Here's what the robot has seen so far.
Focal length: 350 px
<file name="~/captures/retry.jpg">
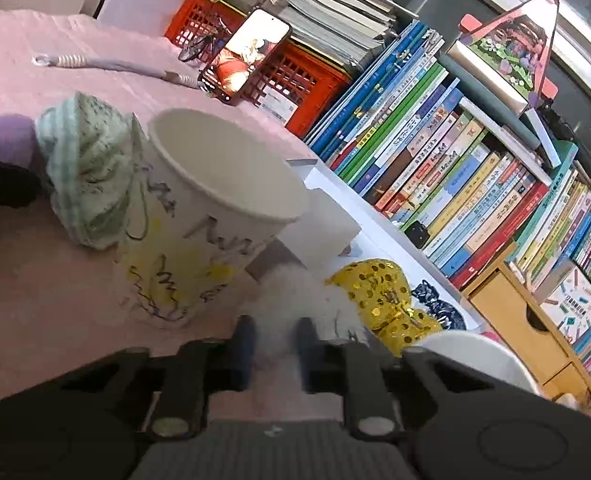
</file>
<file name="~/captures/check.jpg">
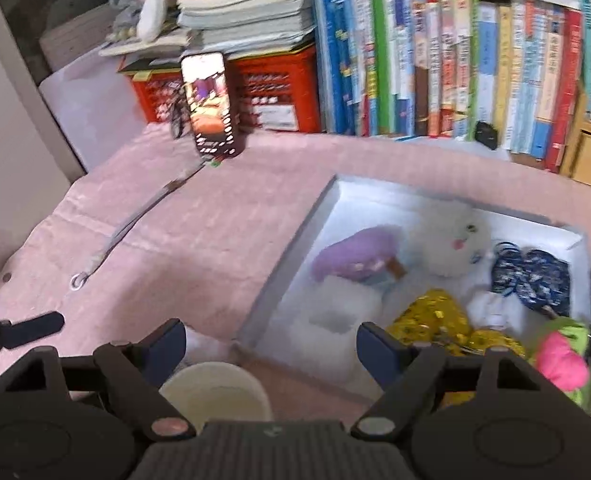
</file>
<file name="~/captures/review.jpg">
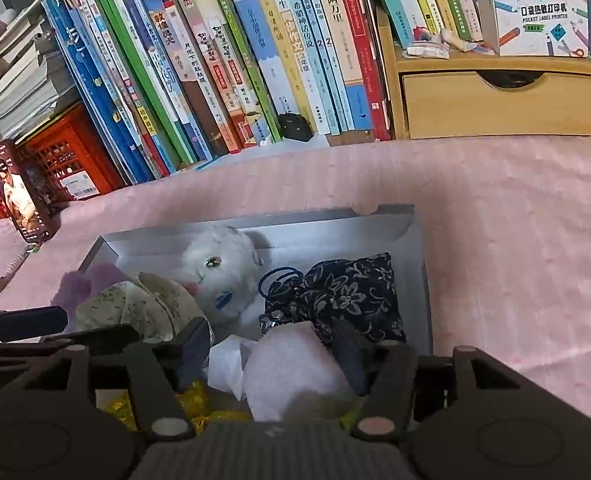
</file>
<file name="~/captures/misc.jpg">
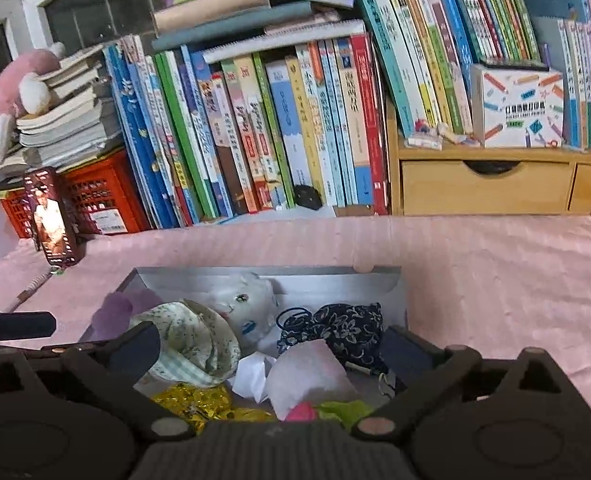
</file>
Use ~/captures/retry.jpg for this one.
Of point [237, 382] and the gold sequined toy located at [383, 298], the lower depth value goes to point [237, 382].
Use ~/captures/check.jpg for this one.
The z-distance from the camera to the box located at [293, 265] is 339 millimetres.
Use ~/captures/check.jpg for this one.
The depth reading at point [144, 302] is 354 millimetres.
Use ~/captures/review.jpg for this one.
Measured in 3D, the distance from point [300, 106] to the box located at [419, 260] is 266 millimetres.
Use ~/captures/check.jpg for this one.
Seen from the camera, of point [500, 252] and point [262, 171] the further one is point [262, 171].
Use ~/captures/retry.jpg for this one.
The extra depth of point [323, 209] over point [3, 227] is 120 millimetres.
